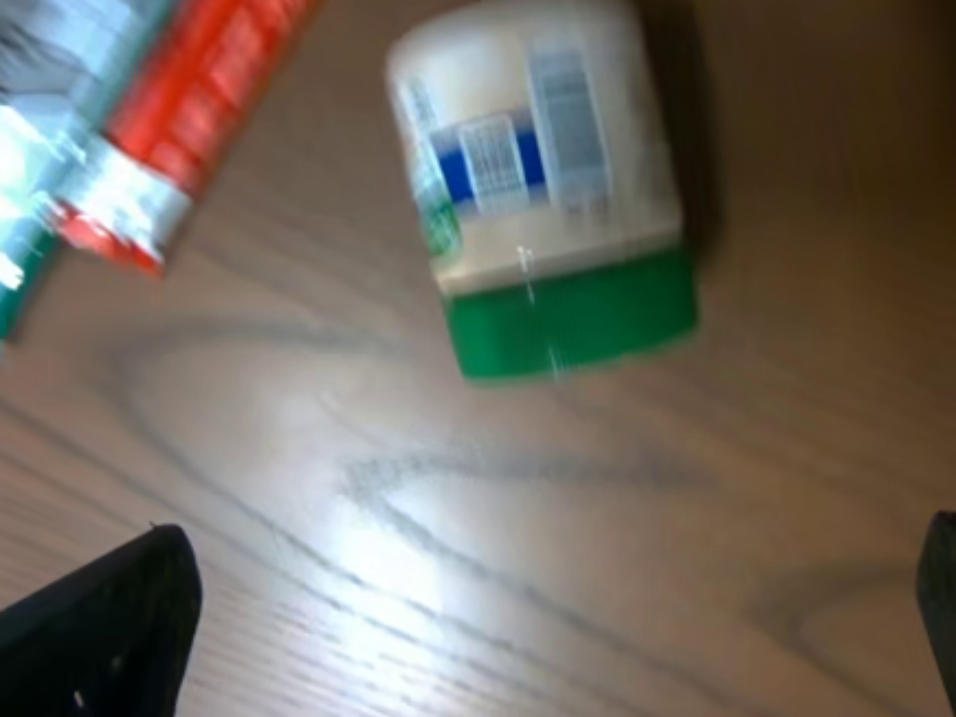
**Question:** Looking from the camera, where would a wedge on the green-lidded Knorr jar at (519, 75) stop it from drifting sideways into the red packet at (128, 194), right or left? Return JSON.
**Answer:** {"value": "left"}

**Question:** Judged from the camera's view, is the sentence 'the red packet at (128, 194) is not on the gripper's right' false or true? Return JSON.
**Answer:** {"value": "true"}

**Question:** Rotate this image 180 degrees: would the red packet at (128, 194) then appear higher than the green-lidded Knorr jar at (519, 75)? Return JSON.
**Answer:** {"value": "yes"}

